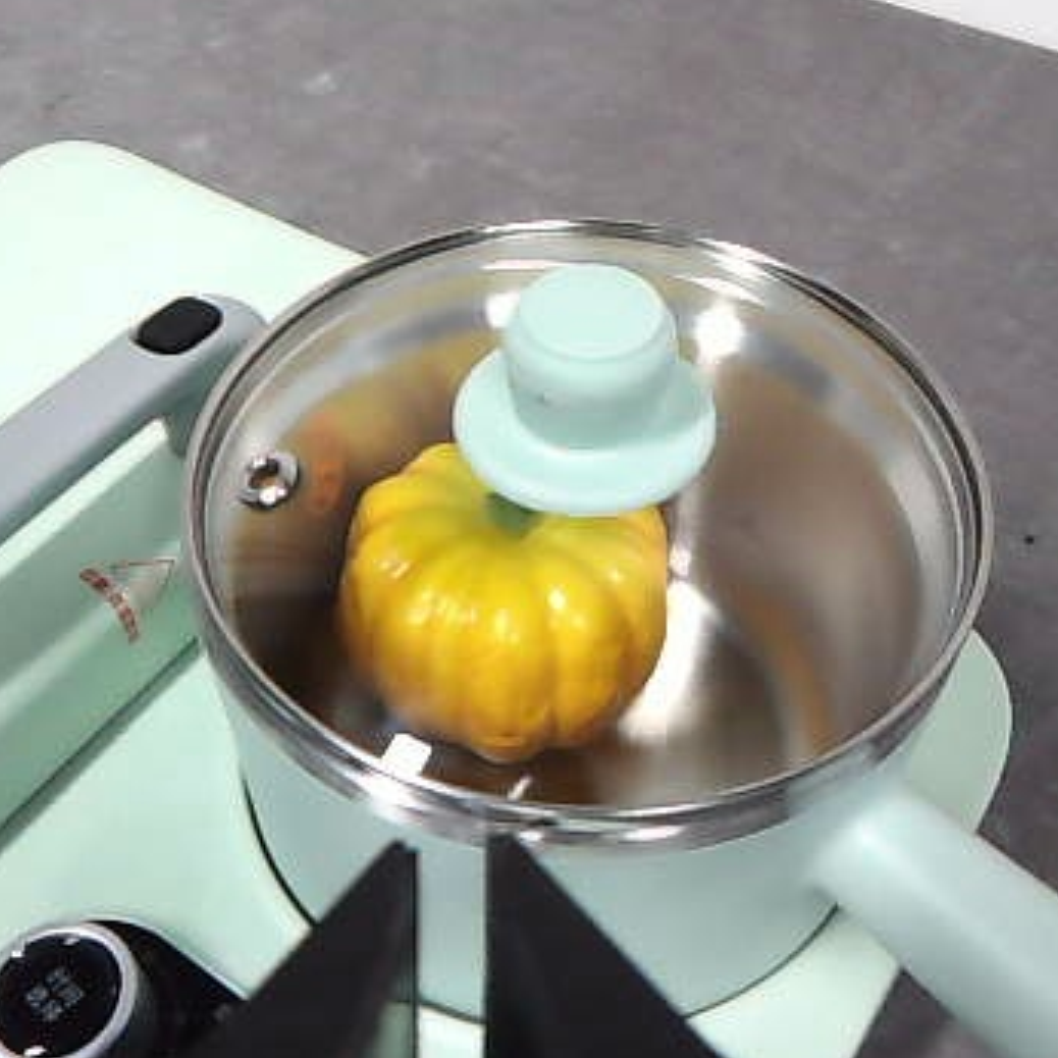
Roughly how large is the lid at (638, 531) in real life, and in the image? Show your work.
True size ~ 15.2 cm
Edges: (191, 514), (988, 545)
Size in pixels = sqrt((988 - 191)**2 + (545 - 514)**2) = 798 px
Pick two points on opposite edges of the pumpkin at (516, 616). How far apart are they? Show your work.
True size ~ 7.5 cm
Edges: (345, 562), (654, 660)
Size in pixels = sqrt((654 - 345)**2 + (660 - 562)**2) = 324 px
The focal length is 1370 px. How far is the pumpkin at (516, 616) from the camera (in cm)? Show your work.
Depth = focal length * true size / size in pixels = 1370 * 7.5 / 324 = 31.7 cm
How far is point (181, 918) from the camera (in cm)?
31.0
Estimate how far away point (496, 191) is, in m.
0.580
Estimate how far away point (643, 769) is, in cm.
33.7
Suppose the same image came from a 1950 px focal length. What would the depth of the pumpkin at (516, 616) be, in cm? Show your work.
Depth = focal length * true size / size in pixels = 1950 * 7.5 / 324 = 45.1 cm
